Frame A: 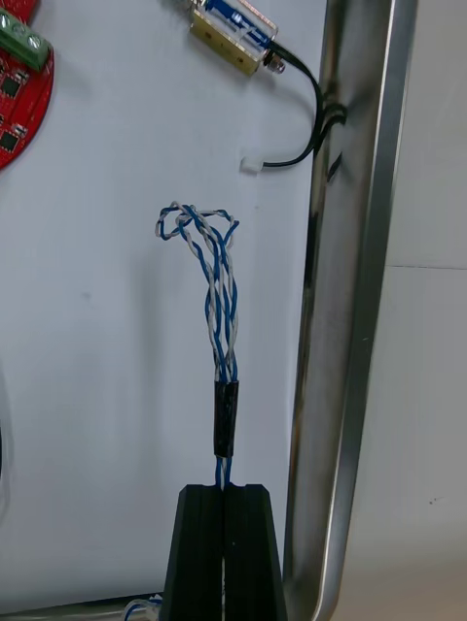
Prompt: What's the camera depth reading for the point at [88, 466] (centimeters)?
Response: I'd say 17.7 cm.

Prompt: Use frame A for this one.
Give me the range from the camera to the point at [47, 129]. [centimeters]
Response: The depth is 14.7 cm.

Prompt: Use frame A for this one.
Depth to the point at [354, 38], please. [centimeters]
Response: The depth is 15.2 cm.

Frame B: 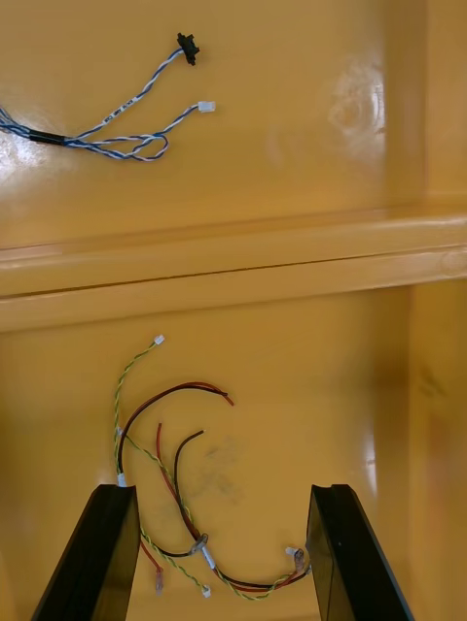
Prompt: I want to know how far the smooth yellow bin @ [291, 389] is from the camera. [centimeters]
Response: About 25.3 cm.

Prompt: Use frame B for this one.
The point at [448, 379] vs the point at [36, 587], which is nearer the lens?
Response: That's the point at [448, 379].

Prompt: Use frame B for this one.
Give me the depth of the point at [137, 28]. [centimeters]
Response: Its depth is about 20.2 cm.

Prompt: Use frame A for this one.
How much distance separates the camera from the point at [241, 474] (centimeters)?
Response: The camera is 19.4 cm from the point at [241, 474].

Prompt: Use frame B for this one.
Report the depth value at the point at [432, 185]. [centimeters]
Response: Its depth is about 22.5 cm.

